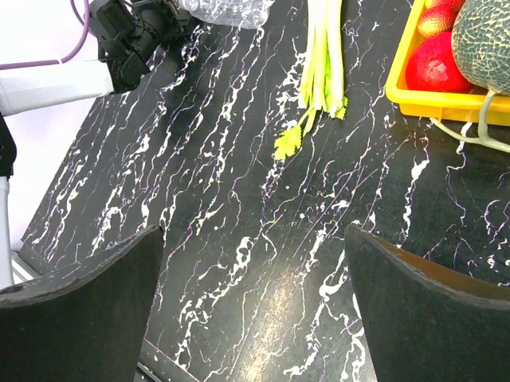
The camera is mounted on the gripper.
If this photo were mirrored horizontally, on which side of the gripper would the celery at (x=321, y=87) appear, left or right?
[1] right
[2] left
2
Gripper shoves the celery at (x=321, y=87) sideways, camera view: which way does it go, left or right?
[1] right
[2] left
1
